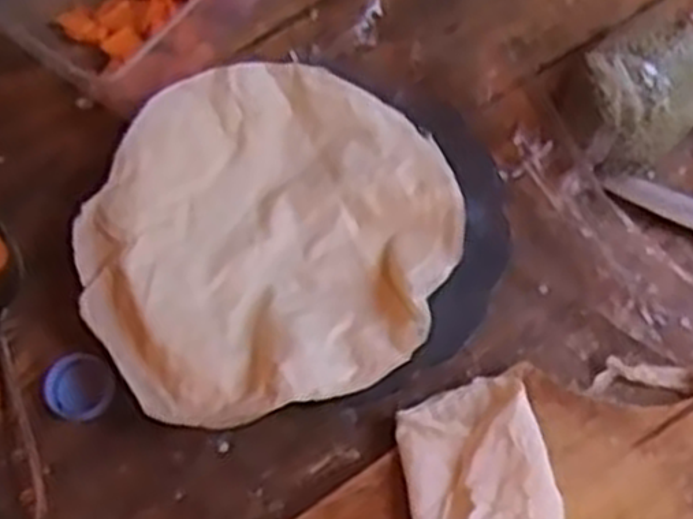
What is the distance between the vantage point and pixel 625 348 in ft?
1.73

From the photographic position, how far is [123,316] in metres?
0.52

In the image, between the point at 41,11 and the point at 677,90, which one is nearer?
the point at 677,90

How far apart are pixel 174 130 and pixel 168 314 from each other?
0.325 feet

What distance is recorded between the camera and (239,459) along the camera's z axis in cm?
52.9

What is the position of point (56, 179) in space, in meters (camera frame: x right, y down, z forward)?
(-0.154, -0.043, 0.584)

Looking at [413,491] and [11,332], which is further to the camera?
[11,332]

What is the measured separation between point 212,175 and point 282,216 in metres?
0.04

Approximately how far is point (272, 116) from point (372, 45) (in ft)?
0.23

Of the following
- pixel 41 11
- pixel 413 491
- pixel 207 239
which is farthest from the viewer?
pixel 41 11

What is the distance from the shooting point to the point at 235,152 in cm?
55.9

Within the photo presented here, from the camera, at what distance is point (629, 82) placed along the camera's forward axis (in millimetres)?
520

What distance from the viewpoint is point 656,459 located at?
1.631 feet

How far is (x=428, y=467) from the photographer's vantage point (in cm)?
50.0

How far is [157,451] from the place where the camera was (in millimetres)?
534

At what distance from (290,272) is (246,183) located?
5.2 centimetres

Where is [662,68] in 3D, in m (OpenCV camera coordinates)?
(0.156, -0.094, 0.528)

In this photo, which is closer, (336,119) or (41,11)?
(336,119)

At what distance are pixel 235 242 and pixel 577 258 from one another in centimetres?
17.2

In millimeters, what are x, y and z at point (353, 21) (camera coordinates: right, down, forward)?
(4, -131, 597)

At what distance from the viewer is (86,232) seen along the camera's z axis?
21.08 inches

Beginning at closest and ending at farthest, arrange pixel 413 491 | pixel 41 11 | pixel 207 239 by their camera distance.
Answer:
1. pixel 413 491
2. pixel 207 239
3. pixel 41 11

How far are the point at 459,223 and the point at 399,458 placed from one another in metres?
0.12
